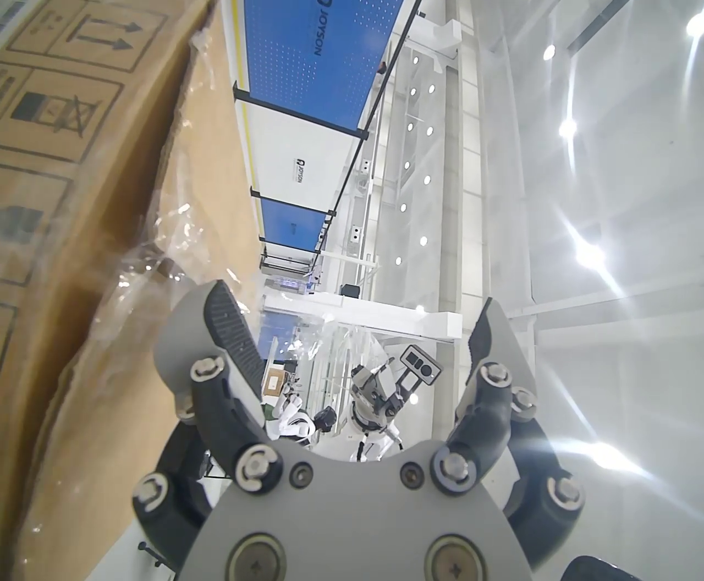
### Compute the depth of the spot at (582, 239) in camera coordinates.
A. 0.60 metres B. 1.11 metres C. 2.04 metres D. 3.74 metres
D

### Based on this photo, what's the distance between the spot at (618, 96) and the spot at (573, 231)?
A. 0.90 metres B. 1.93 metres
B

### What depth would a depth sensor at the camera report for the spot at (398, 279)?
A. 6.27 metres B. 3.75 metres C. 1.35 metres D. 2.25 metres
A

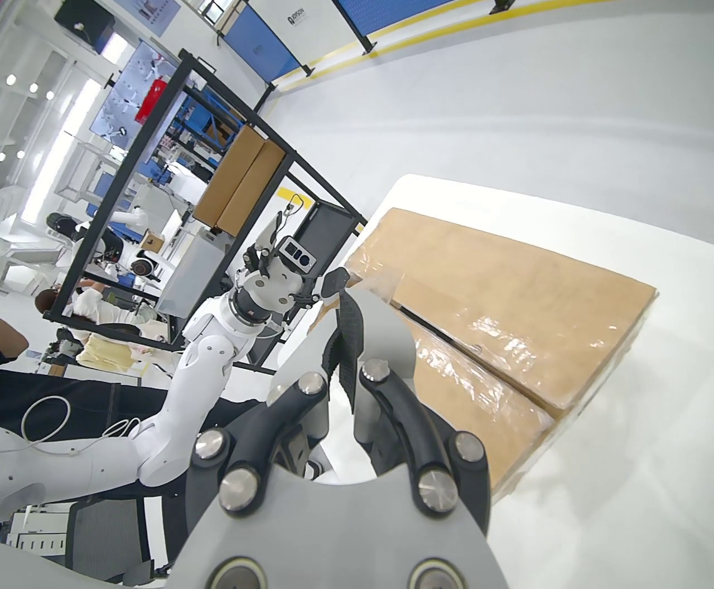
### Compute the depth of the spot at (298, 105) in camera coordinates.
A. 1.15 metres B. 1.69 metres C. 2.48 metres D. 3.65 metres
C

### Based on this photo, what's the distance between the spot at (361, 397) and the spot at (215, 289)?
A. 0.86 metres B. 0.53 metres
A

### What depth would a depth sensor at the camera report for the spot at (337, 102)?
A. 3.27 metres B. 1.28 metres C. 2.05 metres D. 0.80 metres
C

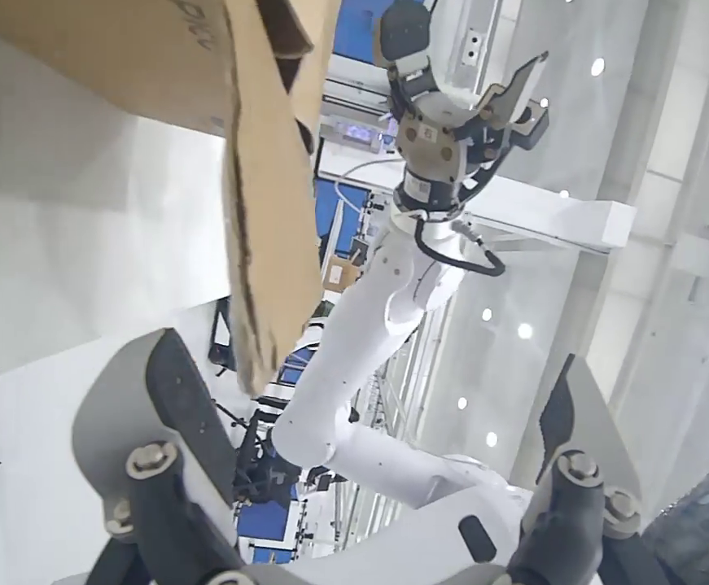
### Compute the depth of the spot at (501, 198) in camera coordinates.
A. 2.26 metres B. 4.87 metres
B

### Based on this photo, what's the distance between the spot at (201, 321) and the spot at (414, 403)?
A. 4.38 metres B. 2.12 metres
A

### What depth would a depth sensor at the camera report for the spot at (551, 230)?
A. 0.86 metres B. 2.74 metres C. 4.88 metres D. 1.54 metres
C

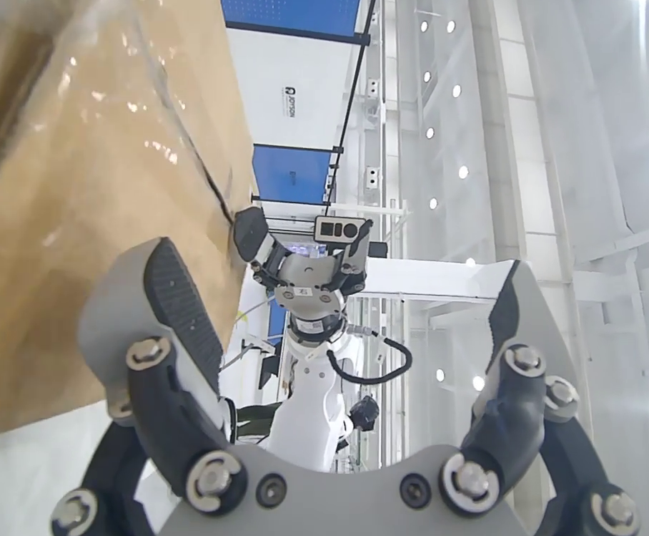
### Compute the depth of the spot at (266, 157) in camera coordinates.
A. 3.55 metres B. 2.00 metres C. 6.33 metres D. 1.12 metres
A

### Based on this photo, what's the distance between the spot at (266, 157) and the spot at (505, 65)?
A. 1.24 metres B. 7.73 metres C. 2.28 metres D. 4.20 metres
D

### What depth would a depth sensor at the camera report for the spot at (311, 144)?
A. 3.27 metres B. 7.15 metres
A

